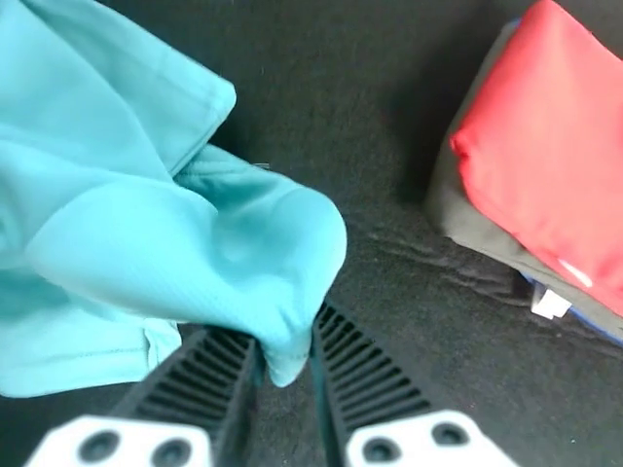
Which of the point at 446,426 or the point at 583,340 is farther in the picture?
the point at 583,340

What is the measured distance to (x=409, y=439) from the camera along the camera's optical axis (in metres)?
0.076

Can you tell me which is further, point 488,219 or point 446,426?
point 488,219

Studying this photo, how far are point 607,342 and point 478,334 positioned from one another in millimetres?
91

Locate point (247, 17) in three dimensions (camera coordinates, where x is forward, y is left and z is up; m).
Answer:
(0.274, 0.037, 0.130)

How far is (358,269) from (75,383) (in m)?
0.157

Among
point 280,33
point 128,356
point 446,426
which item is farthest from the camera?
point 280,33

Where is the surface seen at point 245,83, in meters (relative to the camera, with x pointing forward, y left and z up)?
(0.268, 0.037, 0.088)

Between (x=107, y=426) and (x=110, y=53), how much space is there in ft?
0.603

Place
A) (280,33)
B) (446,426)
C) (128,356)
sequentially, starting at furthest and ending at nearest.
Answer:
1. (280,33)
2. (128,356)
3. (446,426)

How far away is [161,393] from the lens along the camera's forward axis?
8.8 centimetres

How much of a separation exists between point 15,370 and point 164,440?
16.2 centimetres

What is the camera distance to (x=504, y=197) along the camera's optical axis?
213 millimetres

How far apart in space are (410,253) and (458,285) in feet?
0.121

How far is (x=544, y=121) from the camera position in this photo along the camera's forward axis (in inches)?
8.77

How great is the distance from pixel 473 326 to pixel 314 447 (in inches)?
4.68

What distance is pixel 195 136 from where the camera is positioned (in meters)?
0.210

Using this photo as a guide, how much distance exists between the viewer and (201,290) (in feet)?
0.368

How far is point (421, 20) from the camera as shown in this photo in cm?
29.4

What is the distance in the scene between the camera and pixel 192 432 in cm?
7.6

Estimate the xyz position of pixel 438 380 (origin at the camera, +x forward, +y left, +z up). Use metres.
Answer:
(0.267, -0.079, -0.092)

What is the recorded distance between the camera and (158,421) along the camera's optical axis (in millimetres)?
81
